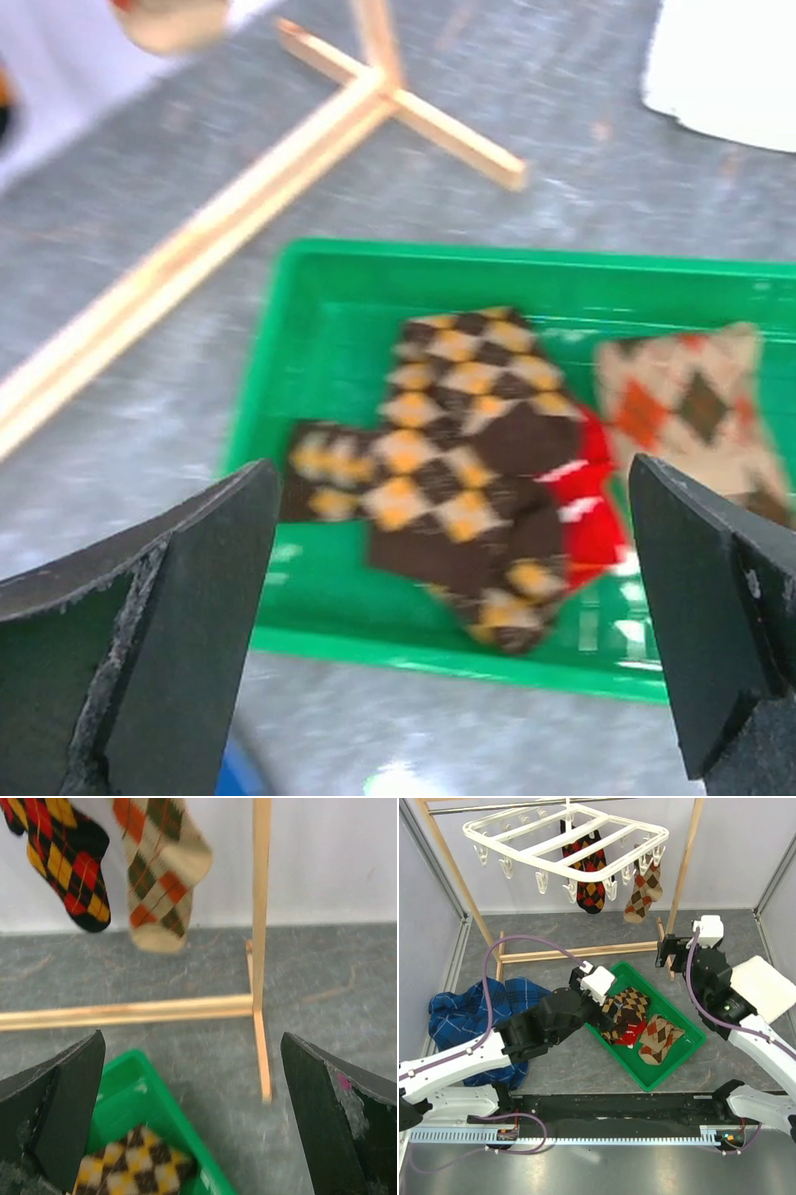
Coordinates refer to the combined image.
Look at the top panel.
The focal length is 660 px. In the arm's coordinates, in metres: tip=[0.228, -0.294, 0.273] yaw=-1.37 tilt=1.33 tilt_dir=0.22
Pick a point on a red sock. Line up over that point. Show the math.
Red sock: at (593, 492)
Spot straight below the gripper: (502, 609)
Error right in the picture ≈ 0.053 m
Error up in the picture ≈ 0.065 m
Picture right, in the arm's axes = (cos(yaw), sin(yaw)) = (cos(-1.37), sin(-1.37)) = (0.199, -0.980)
Picture up, in the arm's axes = (-sin(yaw), cos(yaw)) = (0.980, 0.199)
Move = error right × picture right + error up × picture up = 0.053 × (0.199, -0.980) + 0.065 × (0.980, 0.199) = (0.074, -0.039) m
Target = tip + move = (0.228, -0.294) + (0.074, -0.039) = (0.302, -0.333) m
Distance to move = √(0.074² + (-0.039)²) = 0.084 m
Lined up before moving (within 0.02 m)? 0.084 ≥ 0.02, so no
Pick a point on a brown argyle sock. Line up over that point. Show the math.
Brown argyle sock: at (460, 475)
Spot straight below the gripper: (502, 609)
Error right in the picture ≈ -0.019 m
Error up in the picture ≈ 0.064 m
Picture right, in the arm's axes = (cos(yaw), sin(yaw)) = (cos(-1.37), sin(-1.37)) = (0.199, -0.980)
Picture up, in the arm's axes = (-sin(yaw), cos(yaw)) = (0.980, 0.199)
Move = error right × picture right + error up × picture up = -0.019 × (0.199, -0.980) + 0.064 × (0.980, 0.199) = (0.059, 0.031) m
Target = tip + move = (0.228, -0.294) + (0.059, 0.031) = (0.287, -0.263) m
Distance to move = √(0.059² + 0.031²) = 0.067 m
Lined up before moving (within 0.02 m)? 0.067 ≥ 0.02, so no
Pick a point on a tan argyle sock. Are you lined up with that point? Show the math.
Tan argyle sock: at (697, 408)
Spot straight below the gripper: (502, 609)
Error right in the picture ≈ 0.117 m
Error up in the picture ≈ 0.112 m
Picture right, in the arm's axes = (cos(yaw), sin(yaw)) = (cos(-1.37), sin(-1.37)) = (0.199, -0.980)
Picture up, in the arm's axes = (-sin(yaw), cos(yaw)) = (0.980, 0.199)
Move = error right × picture right + error up × picture up = 0.117 × (0.199, -0.980) + 0.112 × (0.980, 0.199) = (0.133, -0.092) m
Target = tip + move = (0.228, -0.294) + (0.133, -0.092) = (0.361, -0.386) m
Distance to move = √(0.133² + (-0.092)²) = 0.162 m
Lined up (within 0.02 m)? 0.162 ≥ 0.02, so no
